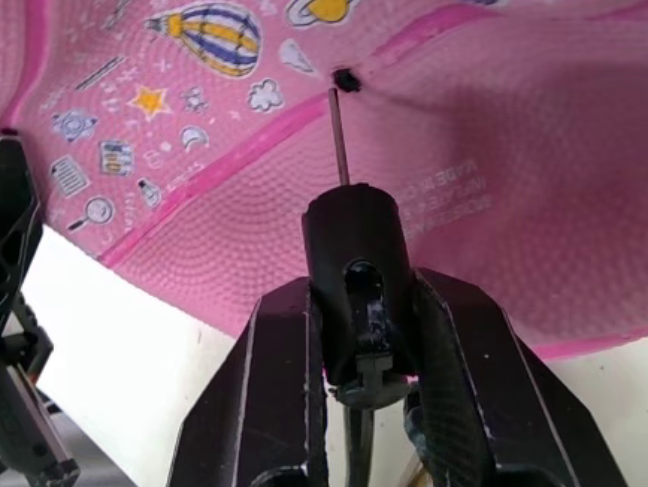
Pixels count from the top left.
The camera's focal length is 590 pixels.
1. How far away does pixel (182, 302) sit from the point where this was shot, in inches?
I'd say 6.2 inches.
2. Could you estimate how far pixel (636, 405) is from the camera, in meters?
Close to 0.158 meters.
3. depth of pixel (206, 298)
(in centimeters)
Its depth is about 15.4 centimeters.
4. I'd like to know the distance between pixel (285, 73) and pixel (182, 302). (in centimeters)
Just about 6.7 centimeters.
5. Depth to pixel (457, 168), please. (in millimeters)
I'd say 125 millimeters.
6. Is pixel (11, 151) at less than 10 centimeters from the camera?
No.
